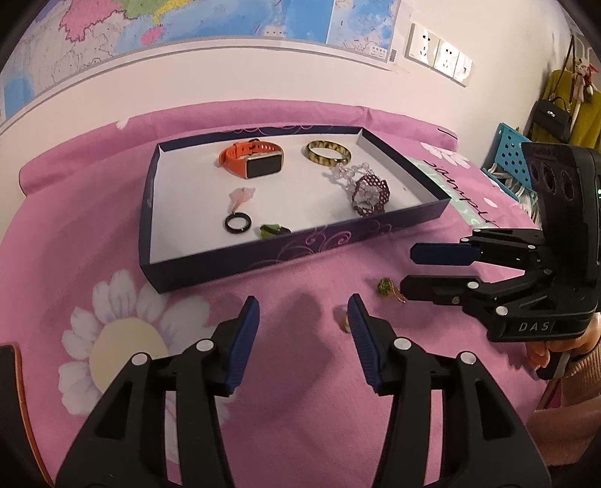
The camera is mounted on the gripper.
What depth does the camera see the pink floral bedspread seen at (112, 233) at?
roughly 154 mm
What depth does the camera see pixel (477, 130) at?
roughly 536 mm
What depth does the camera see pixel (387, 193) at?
roughly 233 mm
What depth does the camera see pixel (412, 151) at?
roughly 366 mm
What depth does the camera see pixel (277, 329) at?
roughly 133 mm
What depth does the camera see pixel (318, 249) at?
roughly 173 mm
